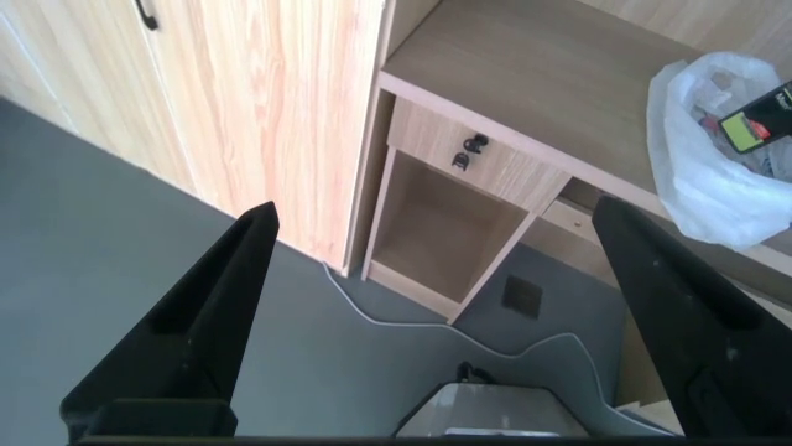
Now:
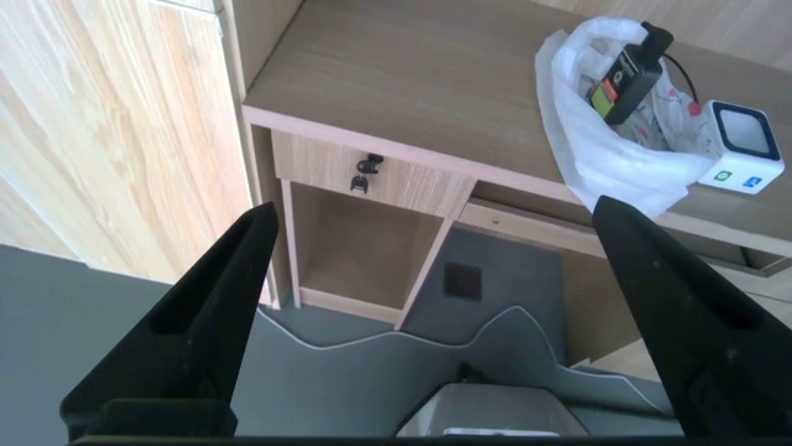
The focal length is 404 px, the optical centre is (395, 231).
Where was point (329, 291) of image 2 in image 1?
[397, 270]
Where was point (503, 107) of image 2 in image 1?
[610, 118]
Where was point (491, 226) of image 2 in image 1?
[572, 228]
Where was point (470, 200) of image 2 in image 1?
[559, 198]
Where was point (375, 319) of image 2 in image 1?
[431, 309]
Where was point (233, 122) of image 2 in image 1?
[367, 85]
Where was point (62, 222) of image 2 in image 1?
[193, 154]
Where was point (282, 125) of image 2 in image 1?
[408, 94]
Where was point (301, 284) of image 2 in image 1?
[373, 257]
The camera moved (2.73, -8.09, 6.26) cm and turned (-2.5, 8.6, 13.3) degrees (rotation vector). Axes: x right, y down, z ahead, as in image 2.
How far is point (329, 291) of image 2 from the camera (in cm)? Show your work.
In image 1: (397, 270)
Lens distortion: small
Without the rotation = (397, 270) rotated by (2.5, -8.6, -13.3) degrees = (344, 258)
Parallax in y = 258 - 291 = -33 px
Pixels from centre = 258 - 231 = 27 px
Depth = (focal length * move down - pixels from centre * move ahead) / parallax = (404 * (-8.09) - 27 * 6.26) / (-33) = (-3268.36 - 169.02) / (-33) = -3437.38 / (-33) = 104.2 cm
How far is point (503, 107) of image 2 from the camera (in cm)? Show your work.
In image 1: (610, 118)
Lens distortion: small
Without the rotation = (610, 118) rotated by (2.5, -8.6, -13.3) degrees = (509, 68)
Parallax in y = 68 - 107 = -39 px
Pixels from centre = 68 - 231 = -163 px
Depth = (focal length * move down - pixels from centre * move ahead) / parallax = (404 * (-8.09) - (-163) * 6.26) / (-39) = (-3268.36 - (-1020.38)) / (-39) = -2247.98 / (-39) = 57.6 cm
